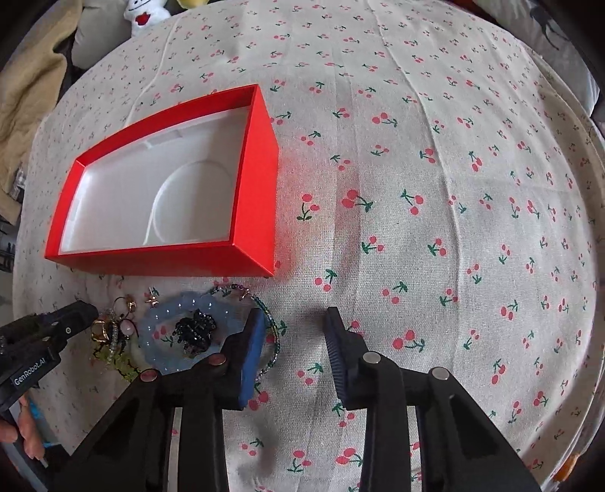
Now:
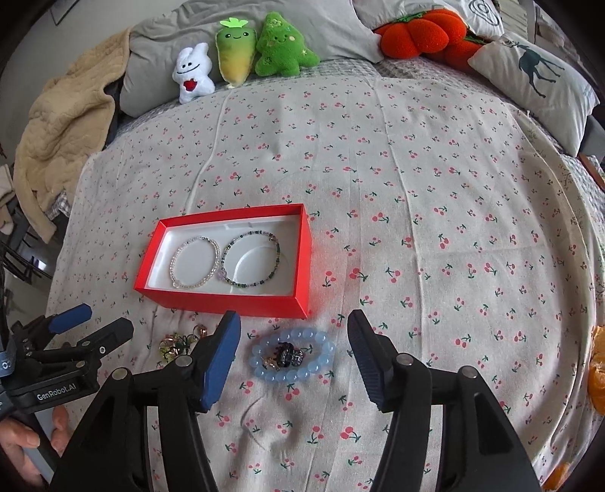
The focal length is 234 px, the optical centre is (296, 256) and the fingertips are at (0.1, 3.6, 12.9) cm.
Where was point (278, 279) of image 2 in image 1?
[218, 214]
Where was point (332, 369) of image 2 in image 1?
[320, 361]
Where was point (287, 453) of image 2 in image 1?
[262, 481]
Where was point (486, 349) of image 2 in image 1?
[532, 321]
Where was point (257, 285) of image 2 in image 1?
[185, 227]
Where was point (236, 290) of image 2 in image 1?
[153, 238]
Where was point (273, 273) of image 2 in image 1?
[211, 204]
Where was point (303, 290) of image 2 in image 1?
[260, 229]
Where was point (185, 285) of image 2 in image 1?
[98, 241]
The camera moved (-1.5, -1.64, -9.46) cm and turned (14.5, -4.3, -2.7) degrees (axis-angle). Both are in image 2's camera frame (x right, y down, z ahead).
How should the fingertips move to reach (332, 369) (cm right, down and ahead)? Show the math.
Same point in image 1: (320, 361)
Lens distortion: small
With the camera's turn undone = (320, 361) rotated by (-14.5, 4.3, 2.7) degrees = (336, 447)
Shift in y = 447 − 369 = 78 px
Pixels from centre = 447 − 256 = 191 px
Depth = (focal length × move down − pixels from centre × move ahead) ÷ shift = (234 × (-1.64) − 191 × (-9.46)) ÷ 78 = (-383.76 − (-1806.86)) ÷ 78 = 1423.1 ÷ 78 = 18.2 cm
Right of the camera ≈ 3.1 cm
Down from the camera ≈ 9.7 cm
From the fingertips = (right, down, depth) − fingertips = (3.1, 9.7, 18.2) − (0.1, 3.6, 12.9) = (3.0, 6.1, 5.3) cm
Between the fingers? no
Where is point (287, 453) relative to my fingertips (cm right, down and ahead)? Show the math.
Same point in image 1: (262, 481)
Lens distortion: too large to triangulate
Estimated depth ≈ 15.3 cm
Right of the camera ≈ -0.8 cm
Down from the camera ≈ 17.7 cm
From the fingertips = (right, down, depth) − fingertips = (-0.8, 17.7, 15.3) − (0.1, 3.6, 12.9) = (-0.9, 14.1, 2.4) cm
Between the fingers? no
